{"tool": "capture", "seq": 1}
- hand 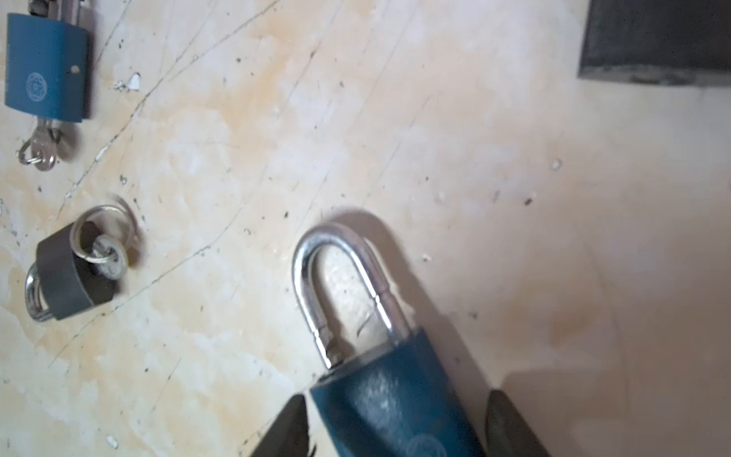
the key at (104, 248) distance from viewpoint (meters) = 0.152
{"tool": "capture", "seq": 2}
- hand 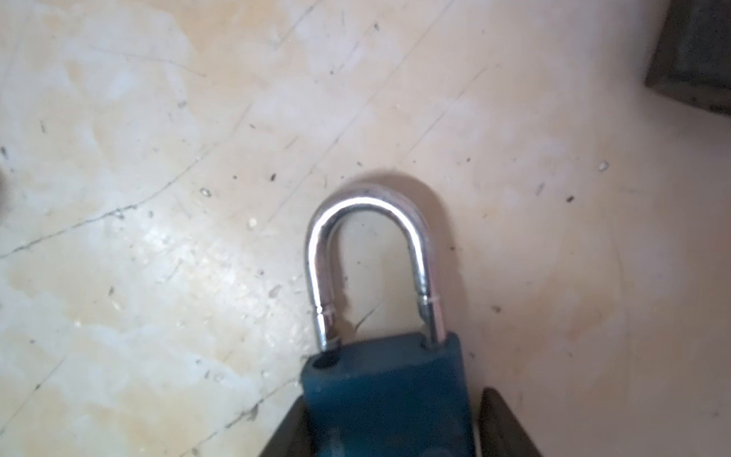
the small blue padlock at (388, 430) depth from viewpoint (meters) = 0.086
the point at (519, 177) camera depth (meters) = 0.087
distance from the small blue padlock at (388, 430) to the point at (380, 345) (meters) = 0.017
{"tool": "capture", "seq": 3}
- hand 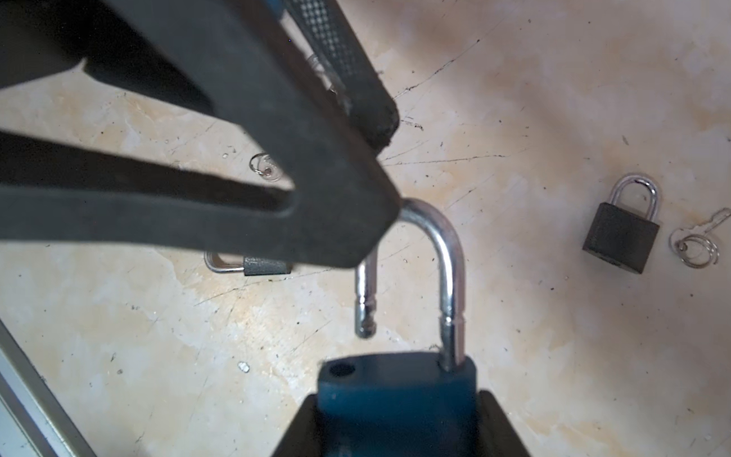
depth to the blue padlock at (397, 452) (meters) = 0.083
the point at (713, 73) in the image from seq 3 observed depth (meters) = 0.208
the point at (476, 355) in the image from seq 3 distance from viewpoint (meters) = 0.223
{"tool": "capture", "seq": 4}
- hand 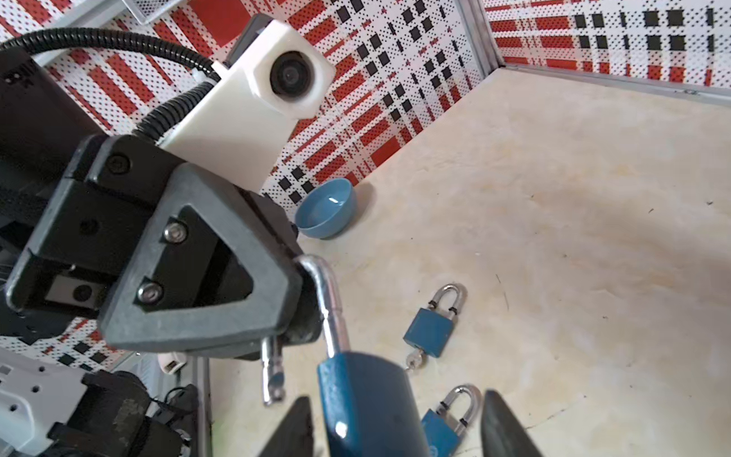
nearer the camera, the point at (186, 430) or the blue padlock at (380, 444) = blue padlock at (380, 444)
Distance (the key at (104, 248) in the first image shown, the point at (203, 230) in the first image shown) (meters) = 0.044
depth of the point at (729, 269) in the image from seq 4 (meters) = 0.299
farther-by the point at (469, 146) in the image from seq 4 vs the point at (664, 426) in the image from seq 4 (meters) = 0.345
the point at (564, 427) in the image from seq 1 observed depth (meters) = 0.091
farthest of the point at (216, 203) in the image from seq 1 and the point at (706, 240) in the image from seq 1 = point at (216, 203) in the image from seq 1
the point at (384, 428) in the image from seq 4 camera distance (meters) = 0.085
